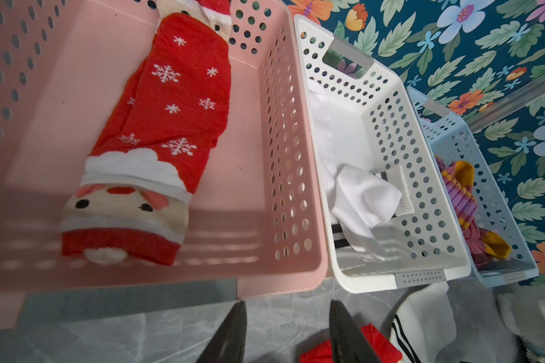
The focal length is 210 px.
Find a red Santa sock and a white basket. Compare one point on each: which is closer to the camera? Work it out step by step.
Red Santa sock: pixel (125, 214), depth ≈ 14.7 cm
White basket: pixel (379, 139), depth ≈ 37.4 cm
Depths: 14.7 < 37.4
Closer: red Santa sock
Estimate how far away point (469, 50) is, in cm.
42.4
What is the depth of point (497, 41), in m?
0.414
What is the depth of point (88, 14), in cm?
21.4
